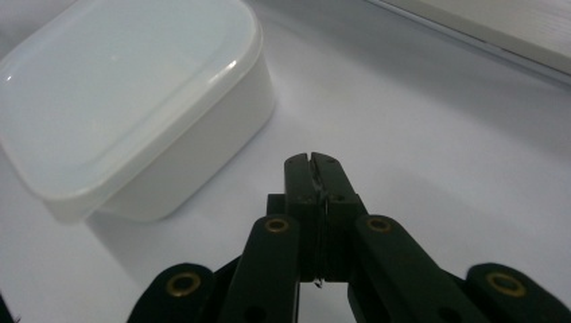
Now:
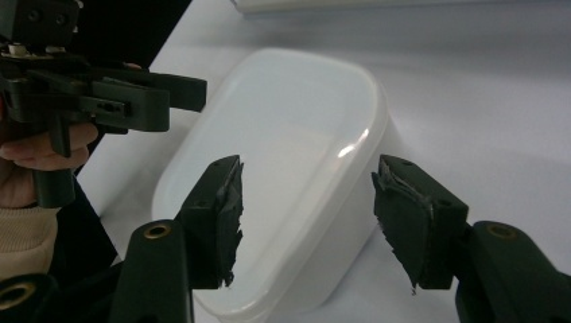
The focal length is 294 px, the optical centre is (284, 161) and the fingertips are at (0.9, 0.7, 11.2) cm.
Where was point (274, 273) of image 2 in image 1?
[111, 168]
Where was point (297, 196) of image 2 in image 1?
[154, 107]
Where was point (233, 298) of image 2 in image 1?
[62, 183]
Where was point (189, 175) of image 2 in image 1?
[35, 70]
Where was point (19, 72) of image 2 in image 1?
out of view
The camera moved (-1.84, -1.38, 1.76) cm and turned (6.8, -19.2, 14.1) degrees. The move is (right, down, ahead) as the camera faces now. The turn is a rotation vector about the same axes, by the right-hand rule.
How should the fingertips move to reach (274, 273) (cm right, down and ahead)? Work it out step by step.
Same point in image 1: (111, 168)
Lens distortion: small
Corrected for the turn = (111, 168) rotated by (-6.8, 19.2, -14.1) degrees = (233, 227)
Disparity in y = 227 - 273 = -46 px
Pixels from centre = 227 - 161 = 66 px
Depth = (focal length × move down - pixels from centre × move ahead) / disparity = (294 × (-1.38) - 66 × 1.76) / (-46) = (-405.72 - 116.16) / (-46) = -521.88 / (-46) = 11.3 cm
Right of the camera = (x - centre x) × depth / focal length = (274 - 284) × 11.3 / 294 = -0.4 cm
Down from the camera = (y - centre y) × depth / focal length = (273 - 161) × 11.3 / 294 = 4.3 cm
From the fingertips = (right, down, depth) - fingertips = (-0.4, 4.3, 11.3) - (0.9, 0.7, 11.2) = (-1.3, 3.6, 0.1) cm
If I closed now, would that point be between the fingertips? no
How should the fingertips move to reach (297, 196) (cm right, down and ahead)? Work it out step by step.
Same point in image 1: (154, 107)
Lens distortion: small
Corrected for the turn = (154, 107) rotated by (-6.8, 19.2, -14.1) degrees = (256, 164)
Disparity in x = 256 - 297 = -41 px
Pixels from centre = 256 - 284 = -28 px
Depth = (focal length × move right - pixels from centre × move ahead) / disparity = (294 × (-1.84) - (-28) × 1.76) / (-41) = (-540.96 - (-49.28)) / (-41) = -491.68 / (-41) = 12.0 cm
Right of the camera = (x - centre x) × depth / focal length = (297 - 284) × 12.0 / 294 = 0.5 cm
Down from the camera = (y - centre y) × depth / focal length = (196 - 161) × 12.0 / 294 = 1.4 cm
From the fingertips = (right, down, depth) - fingertips = (0.5, 1.4, 12.0) - (0.9, 0.7, 11.2) = (-0.4, 0.7, 0.8) cm
If I closed now, would that point be between the fingertips? yes
